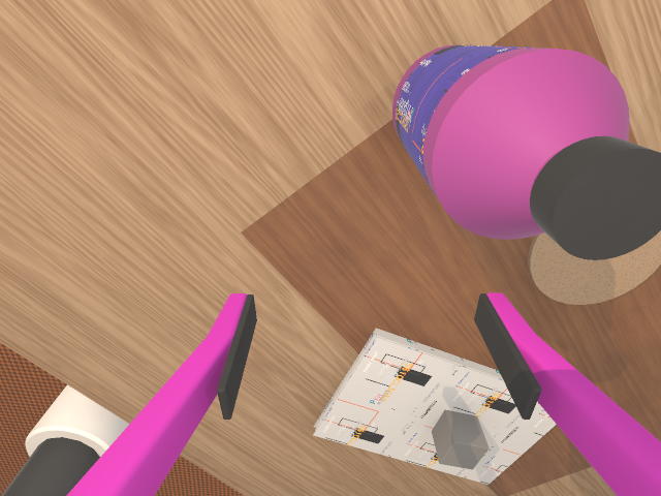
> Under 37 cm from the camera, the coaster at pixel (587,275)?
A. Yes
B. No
A
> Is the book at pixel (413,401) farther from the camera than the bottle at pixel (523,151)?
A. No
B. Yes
B
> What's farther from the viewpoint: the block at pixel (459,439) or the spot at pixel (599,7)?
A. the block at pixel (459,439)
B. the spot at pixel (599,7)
A
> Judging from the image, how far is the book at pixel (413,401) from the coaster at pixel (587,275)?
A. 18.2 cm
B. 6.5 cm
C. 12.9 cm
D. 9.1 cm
A
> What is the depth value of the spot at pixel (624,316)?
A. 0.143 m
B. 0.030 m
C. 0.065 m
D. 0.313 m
D
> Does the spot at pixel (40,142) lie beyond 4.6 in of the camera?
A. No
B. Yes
B
